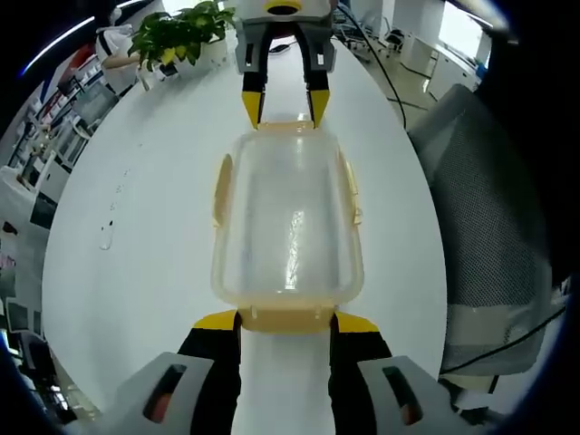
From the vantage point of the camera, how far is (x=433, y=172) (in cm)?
27.6

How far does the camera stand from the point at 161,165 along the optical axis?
1.014ft

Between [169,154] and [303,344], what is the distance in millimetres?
401

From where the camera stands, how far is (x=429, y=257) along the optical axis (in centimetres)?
21.5

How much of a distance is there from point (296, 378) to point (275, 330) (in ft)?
0.43

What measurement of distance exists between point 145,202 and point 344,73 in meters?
0.59

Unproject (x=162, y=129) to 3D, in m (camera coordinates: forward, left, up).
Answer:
(0.361, 0.312, 0.236)

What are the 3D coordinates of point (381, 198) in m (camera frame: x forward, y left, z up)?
(0.253, -0.136, 0.037)

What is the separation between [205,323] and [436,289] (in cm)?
27.9

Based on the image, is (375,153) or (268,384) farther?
(375,153)

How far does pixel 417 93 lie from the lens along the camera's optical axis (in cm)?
170.0

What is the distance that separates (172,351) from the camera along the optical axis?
18.7cm

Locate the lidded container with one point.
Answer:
[286, 222]

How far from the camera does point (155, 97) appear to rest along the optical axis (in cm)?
46.4

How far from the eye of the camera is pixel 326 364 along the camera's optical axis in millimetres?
178

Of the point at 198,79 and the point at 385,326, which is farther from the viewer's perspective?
the point at 198,79

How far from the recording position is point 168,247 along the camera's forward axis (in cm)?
24.5

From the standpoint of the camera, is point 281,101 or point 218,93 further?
point 218,93

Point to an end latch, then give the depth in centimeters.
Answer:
[286, 316], 11.0 centimeters
